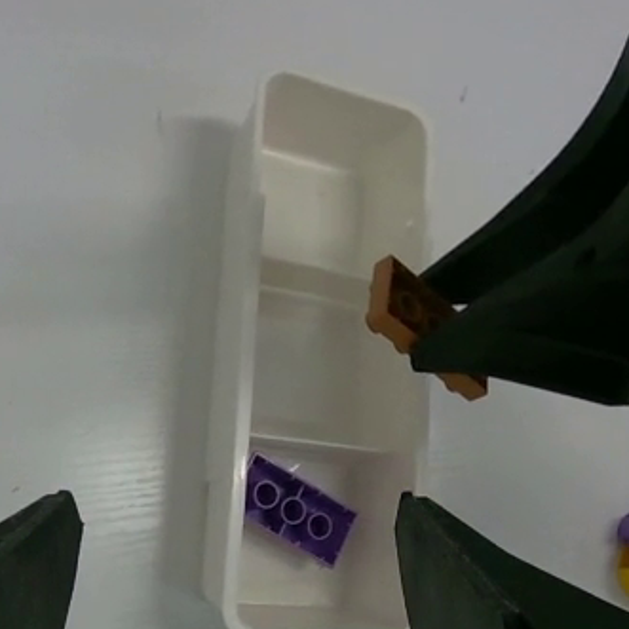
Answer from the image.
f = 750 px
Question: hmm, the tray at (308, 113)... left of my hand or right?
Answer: right

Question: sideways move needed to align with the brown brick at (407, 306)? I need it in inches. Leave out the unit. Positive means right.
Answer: 2.4

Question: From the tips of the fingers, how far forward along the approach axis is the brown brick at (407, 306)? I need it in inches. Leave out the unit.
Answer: 5.4

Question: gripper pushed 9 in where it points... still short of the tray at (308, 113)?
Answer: yes

